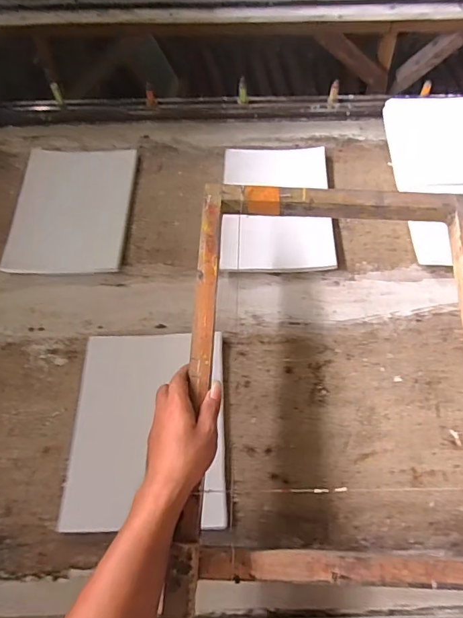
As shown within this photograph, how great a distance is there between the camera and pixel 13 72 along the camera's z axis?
1.539 meters

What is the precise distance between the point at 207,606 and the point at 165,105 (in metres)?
0.825

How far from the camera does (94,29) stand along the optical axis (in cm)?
126.3

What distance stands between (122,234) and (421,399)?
1.827 feet

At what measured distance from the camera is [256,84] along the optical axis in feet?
4.736

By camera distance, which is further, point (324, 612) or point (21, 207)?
point (21, 207)

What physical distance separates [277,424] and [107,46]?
1207 mm

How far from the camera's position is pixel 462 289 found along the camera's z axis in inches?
24.59

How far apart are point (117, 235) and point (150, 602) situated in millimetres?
553

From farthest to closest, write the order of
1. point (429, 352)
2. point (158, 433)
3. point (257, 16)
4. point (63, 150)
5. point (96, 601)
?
point (257, 16)
point (63, 150)
point (429, 352)
point (158, 433)
point (96, 601)

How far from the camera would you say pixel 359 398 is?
2.257 feet

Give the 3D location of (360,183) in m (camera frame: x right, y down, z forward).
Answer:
(0.246, -0.240, 0.854)

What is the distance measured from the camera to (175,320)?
0.753m

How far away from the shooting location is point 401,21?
1049 millimetres

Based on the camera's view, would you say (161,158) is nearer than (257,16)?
Yes

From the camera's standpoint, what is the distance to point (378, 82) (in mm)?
1210

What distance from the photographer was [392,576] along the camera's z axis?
1.614ft

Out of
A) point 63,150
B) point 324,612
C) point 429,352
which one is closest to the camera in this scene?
point 324,612

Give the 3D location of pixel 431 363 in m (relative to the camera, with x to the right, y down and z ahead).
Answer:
(0.309, 0.082, 0.707)

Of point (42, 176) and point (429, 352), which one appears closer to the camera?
point (429, 352)

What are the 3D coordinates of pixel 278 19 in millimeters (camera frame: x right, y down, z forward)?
(108, -672, 1020)

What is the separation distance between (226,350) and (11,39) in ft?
4.609

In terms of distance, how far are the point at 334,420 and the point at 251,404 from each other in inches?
4.84
